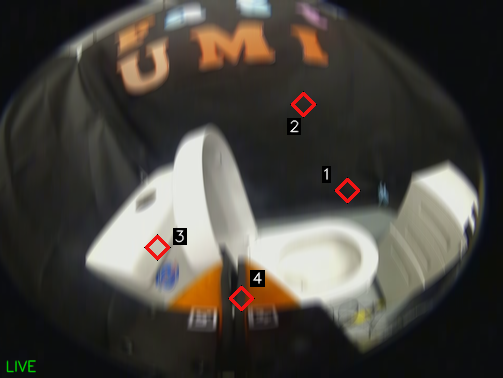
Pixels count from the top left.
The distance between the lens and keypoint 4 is 8 cm.
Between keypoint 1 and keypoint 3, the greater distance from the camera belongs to keypoint 1.
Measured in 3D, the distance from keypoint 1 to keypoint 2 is 75 cm.
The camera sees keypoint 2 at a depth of 80 cm.
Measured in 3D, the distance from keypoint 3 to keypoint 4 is 17 cm.
